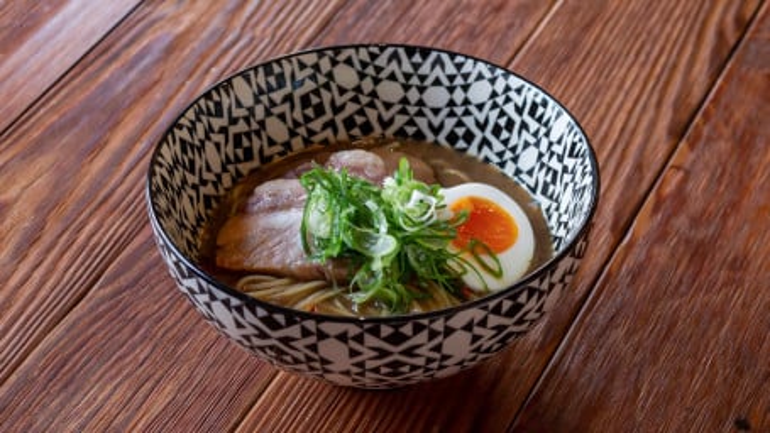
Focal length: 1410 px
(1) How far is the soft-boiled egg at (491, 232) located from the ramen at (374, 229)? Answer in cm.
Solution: Close to 5.7 centimetres.
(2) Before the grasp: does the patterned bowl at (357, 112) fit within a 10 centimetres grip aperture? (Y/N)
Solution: N.
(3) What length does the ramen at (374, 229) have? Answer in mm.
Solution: It measures roughly 137 millimetres.
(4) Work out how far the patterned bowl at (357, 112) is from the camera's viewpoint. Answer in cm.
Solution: 63.0 centimetres, roughly.
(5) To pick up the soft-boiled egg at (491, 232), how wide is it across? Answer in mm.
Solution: About 45 millimetres, judging by the image.
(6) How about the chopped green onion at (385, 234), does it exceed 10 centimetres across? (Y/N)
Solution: N.
